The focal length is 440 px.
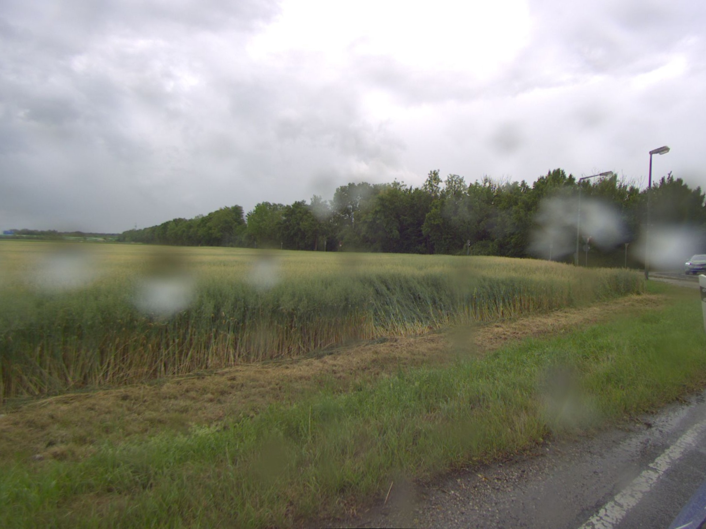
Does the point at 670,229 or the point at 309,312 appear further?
the point at 670,229

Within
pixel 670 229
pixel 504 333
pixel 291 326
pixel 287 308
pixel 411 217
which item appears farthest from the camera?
pixel 411 217

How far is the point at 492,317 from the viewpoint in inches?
388

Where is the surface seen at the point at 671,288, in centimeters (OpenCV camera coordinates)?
(1220, 91, 1625)

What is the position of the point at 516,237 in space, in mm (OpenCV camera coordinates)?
(21288, -3391, 56101)

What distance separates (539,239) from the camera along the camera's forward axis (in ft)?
189

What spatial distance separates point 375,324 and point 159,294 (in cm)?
399

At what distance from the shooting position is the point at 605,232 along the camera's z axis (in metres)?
48.4

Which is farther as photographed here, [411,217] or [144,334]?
[411,217]

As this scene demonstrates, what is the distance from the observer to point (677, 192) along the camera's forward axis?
46.9m

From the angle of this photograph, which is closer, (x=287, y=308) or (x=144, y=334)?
(x=144, y=334)

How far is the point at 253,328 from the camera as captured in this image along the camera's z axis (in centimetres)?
658

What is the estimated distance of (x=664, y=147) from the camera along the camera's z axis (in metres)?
19.9

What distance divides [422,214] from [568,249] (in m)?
27.5

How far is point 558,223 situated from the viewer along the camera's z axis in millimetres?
52521

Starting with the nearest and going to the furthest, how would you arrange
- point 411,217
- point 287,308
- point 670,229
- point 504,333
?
point 287,308 < point 504,333 < point 670,229 < point 411,217

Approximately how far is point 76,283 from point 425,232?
65700mm

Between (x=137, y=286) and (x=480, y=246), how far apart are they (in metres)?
60.3

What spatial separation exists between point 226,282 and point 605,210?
5235 cm

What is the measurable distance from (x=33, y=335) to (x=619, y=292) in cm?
1559

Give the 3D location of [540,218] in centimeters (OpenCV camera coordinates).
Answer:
(2337, -553, 5350)

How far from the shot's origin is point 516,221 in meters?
58.5

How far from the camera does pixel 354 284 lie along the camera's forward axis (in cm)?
847
